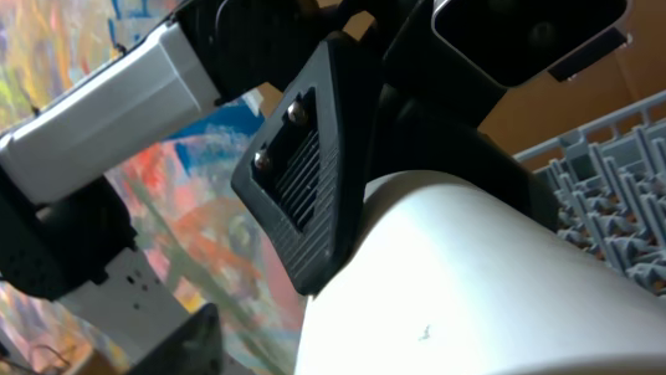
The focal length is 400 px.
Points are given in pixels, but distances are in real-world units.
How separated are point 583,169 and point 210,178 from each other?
757 millimetres

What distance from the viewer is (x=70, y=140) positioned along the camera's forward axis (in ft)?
0.861

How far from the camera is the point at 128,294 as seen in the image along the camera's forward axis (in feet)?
1.080

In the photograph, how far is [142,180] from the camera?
101.4cm

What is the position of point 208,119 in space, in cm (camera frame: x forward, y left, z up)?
(90.4, 28.6, 15.5)

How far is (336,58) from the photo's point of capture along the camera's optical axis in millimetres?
120

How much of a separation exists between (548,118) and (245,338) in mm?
966

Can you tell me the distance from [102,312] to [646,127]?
0.730 m

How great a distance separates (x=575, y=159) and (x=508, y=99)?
0.160 meters

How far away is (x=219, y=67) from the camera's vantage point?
224mm

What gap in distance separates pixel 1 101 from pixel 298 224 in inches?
51.70

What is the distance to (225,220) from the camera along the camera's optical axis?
1.013 m

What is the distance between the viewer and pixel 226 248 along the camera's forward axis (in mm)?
1054

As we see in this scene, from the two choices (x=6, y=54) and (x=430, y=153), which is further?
(x=6, y=54)

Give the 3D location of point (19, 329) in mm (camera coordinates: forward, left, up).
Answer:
(1481, 1233, -560)

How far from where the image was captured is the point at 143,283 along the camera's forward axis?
0.345 m

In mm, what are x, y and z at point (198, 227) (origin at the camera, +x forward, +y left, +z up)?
(1043, 357, -107)

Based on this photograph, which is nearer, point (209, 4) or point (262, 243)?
point (209, 4)

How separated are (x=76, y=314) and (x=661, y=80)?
2.849 ft

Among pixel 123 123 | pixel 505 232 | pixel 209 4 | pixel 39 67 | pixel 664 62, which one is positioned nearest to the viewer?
pixel 505 232

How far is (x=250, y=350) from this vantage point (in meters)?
1.194

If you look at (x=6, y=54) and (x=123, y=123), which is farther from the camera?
(x=6, y=54)

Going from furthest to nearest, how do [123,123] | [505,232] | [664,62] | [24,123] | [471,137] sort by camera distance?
[664,62]
[24,123]
[123,123]
[471,137]
[505,232]
